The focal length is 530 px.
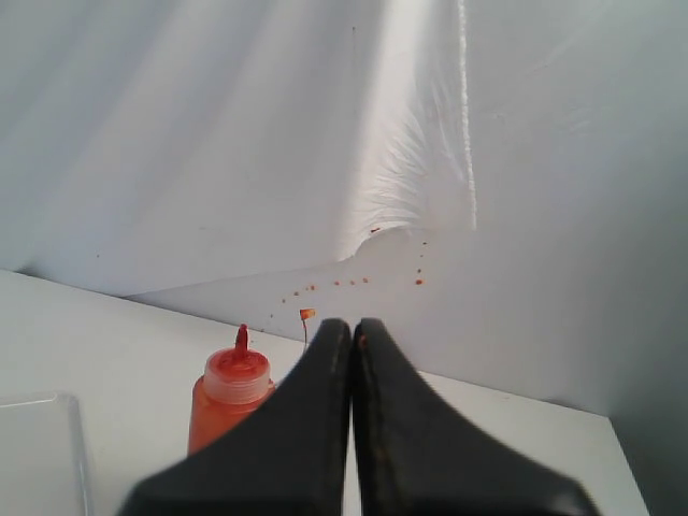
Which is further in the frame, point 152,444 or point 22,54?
point 22,54

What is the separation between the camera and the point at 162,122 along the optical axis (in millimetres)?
780

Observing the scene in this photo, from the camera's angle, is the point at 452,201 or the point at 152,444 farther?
the point at 452,201

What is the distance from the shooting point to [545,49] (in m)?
0.64

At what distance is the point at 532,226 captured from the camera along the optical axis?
28.05 inches

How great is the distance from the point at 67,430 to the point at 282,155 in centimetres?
42.2

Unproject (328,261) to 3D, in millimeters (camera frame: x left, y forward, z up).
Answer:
(21, 742, -35)

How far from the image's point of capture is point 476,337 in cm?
78.1

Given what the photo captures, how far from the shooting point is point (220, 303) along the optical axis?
856 millimetres

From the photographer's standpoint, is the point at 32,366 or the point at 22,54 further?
the point at 22,54

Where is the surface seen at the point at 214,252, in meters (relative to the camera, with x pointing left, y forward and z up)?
(0.201, 0.827, -0.024)

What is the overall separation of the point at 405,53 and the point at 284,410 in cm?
64.5

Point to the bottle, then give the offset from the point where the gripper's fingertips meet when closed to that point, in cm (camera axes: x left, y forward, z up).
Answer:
[228, 399], offset (9.4, 30.8, -9.7)

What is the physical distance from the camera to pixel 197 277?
0.85 meters

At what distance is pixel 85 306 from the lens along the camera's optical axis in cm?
83.9

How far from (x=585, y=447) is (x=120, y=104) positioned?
0.80 metres

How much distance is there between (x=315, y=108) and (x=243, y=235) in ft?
0.75

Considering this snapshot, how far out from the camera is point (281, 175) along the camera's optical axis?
75.3 centimetres
